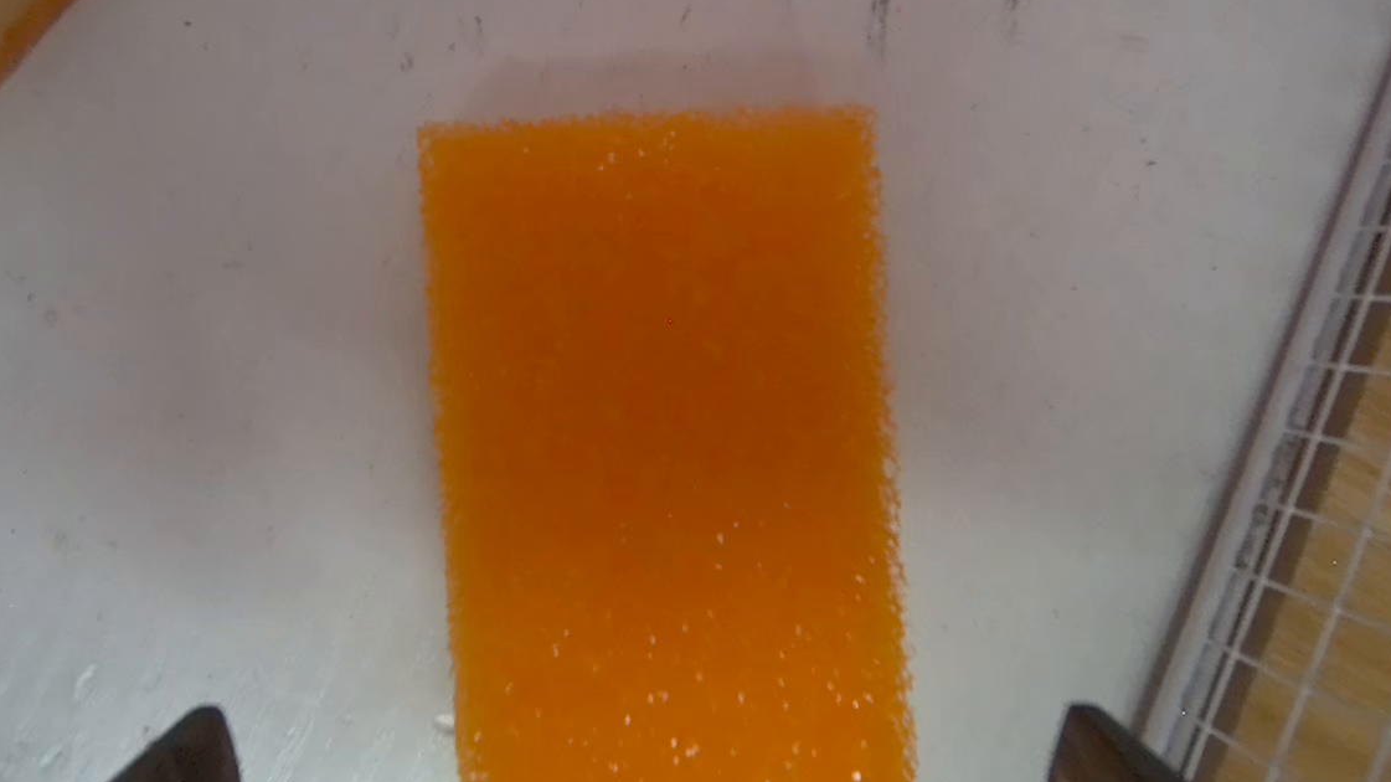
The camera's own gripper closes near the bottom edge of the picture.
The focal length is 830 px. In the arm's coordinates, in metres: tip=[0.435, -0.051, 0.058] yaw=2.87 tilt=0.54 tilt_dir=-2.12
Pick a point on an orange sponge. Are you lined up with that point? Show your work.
Orange sponge: at (666, 508)
Where the gripper would land: (600, 664)
Error right in the picture ≈ 0.011 m
Error up in the picture ≈ 0.022 m
Picture right, in the arm's axes = (cos(yaw), sin(yaw)) = (cos(2.87), sin(2.87)) = (-0.963, 0.268)
Picture up, in the arm's axes = (-sin(yaw), cos(yaw)) = (-0.268, -0.963)
Move = error right × picture right + error up × picture up = 0.011 × (-0.963, 0.268) + 0.022 × (-0.268, -0.963) = (-0.016, -0.018) m
Goal = tip + move = (0.435, -0.051) + (-0.016, -0.018) = (0.419, -0.069) m
Length of the move = √((-0.016)² + (-0.018)²) = 0.024 m
Lined up (within 0.02 m)? 0.024 ≥ 0.02, so no
